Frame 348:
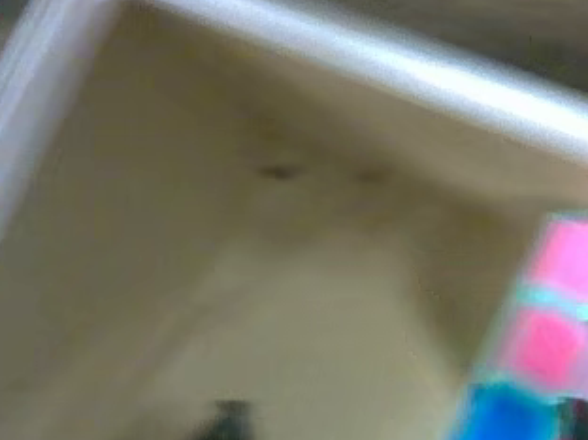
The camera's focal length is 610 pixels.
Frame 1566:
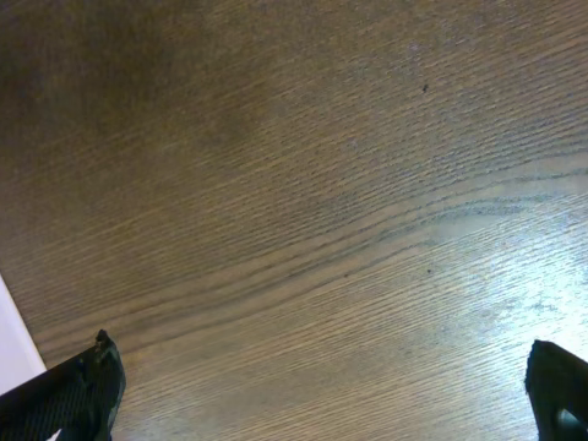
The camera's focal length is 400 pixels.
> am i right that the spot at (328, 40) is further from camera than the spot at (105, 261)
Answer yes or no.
No
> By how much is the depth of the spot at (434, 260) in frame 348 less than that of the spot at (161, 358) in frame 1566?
3.4cm
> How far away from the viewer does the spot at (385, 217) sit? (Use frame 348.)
Roughly 19.3cm
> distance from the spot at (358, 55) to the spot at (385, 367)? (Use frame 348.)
Roughly 10.5cm
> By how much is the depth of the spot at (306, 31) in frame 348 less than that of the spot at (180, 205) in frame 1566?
8.3cm
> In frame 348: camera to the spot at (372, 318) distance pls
Roughly 18.7cm
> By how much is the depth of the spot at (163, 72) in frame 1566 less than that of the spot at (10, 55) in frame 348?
8.3cm
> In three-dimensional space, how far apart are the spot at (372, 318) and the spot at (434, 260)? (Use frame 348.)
Roughly 2.6cm
